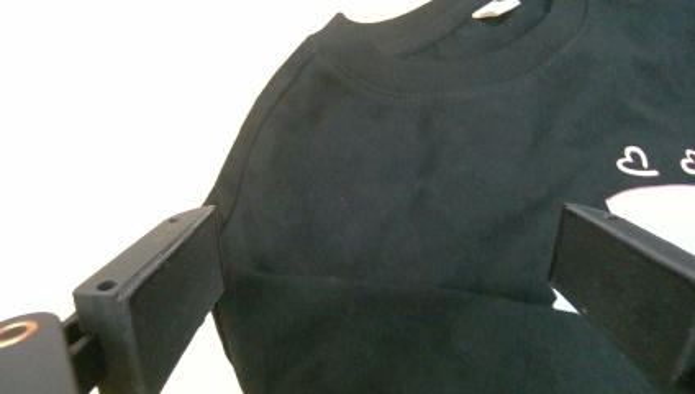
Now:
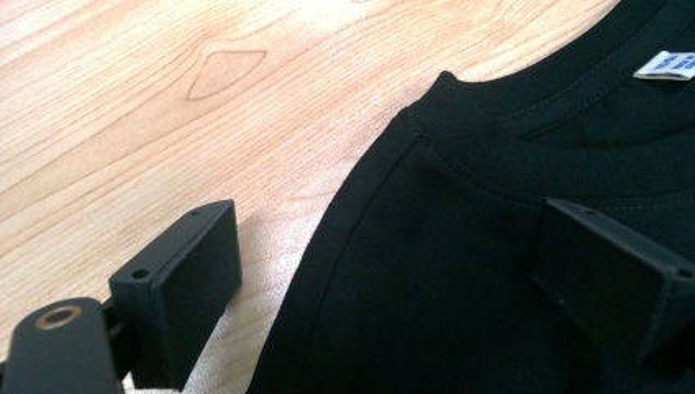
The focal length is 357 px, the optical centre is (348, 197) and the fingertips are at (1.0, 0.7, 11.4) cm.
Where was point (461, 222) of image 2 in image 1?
[350, 111]
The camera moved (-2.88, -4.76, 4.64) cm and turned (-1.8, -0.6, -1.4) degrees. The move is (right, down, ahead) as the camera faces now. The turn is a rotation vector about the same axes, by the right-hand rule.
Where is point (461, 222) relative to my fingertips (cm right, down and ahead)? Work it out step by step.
Match in image 1: (350, 111)
Lens distortion: small
Without the rotation = (350, 111) rotated by (1.8, 0.6, 1.4) degrees = (356, 99)
Parallax in y = 99 − 222 = -123 px
Pixels from centre = 99 − 197 = -98 px
Depth = (focal length × move down − pixels from centre × move ahead) / parallax = (357 × (-4.76) − (-98) × 4.64) / (-123) = (-1699.32 − (-454.72)) / (-123) = -1244.6 / (-123) = 10.1 cm
Right of the camera = (x − centre x) × depth / focal length = (461 − 348) × 10.1 / 357 = 3.2 cm
Down from the camera = (y − centre y) × depth / focal length = (222 − 197) × 10.1 / 357 = 0.7 cm
From the fingertips = (right, down, depth) − fingertips = (3.2, 0.7, 10.1) − (1.0, 0.7, 11.4) = (2.2, 0.0, -1.3) cm
Would closing now pinch that exact spot? maybe
